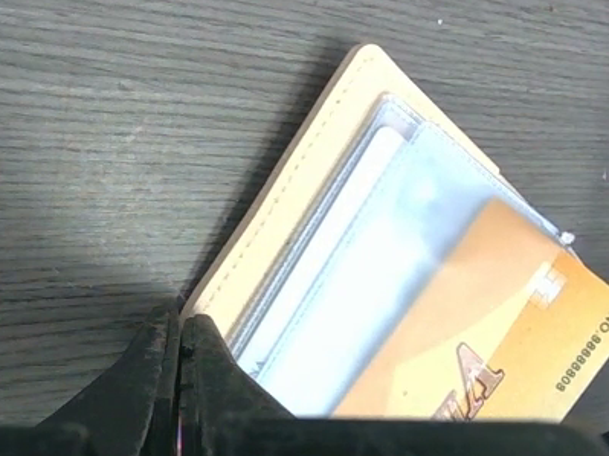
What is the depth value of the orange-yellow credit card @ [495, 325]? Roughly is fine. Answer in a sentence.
The range from the camera to the orange-yellow credit card @ [495, 325] is 18 centimeters.
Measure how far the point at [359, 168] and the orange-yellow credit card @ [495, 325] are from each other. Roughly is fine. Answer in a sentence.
Measured point to point, the point at [359, 168] and the orange-yellow credit card @ [495, 325] are 6 centimeters apart.
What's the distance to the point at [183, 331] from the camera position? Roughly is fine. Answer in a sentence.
From the viewpoint of this photo, the point at [183, 331] is 13 centimeters away.
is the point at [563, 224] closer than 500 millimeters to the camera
yes
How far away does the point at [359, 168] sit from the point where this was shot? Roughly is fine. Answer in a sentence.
The point at [359, 168] lies at roughly 16 centimeters from the camera.
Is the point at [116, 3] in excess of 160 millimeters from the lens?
no
